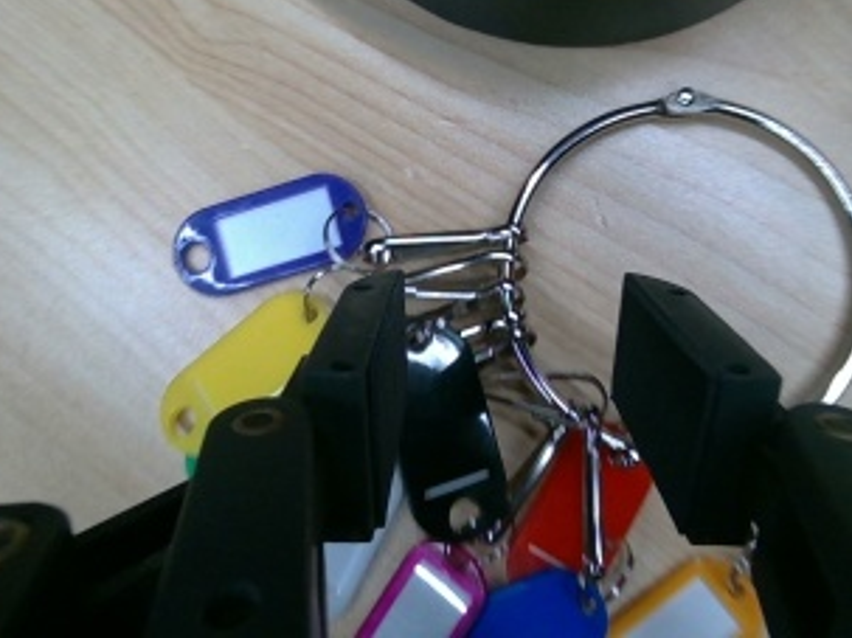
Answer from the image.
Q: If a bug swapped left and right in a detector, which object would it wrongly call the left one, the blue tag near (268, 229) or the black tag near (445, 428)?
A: the black tag
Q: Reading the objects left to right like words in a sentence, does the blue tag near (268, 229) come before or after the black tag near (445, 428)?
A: before
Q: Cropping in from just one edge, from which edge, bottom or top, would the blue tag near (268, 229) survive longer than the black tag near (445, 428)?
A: bottom
